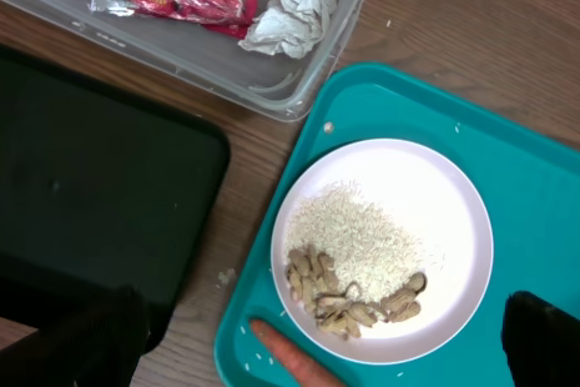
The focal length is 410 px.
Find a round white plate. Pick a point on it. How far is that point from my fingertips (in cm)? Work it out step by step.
Where the fingertips would meet: at (322, 307), depth ≈ 9.5 cm
Round white plate: at (407, 179), depth ≈ 35.0 cm
Ahead = object depth - fingertip depth = 35.0 - 9.5 = 25.5 cm
Right of the fingertips ≈ 7.0 cm
Down from the fingertips ≈ -2.0 cm
Total distance = sqrt(ahead^2 + right^2 + down^2) = sqrt(25.5^2 + 7.0^2 + (-2.0)^2) = 26.5 cm
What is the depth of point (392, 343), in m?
0.346
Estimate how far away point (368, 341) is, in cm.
34.6
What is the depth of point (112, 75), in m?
0.336
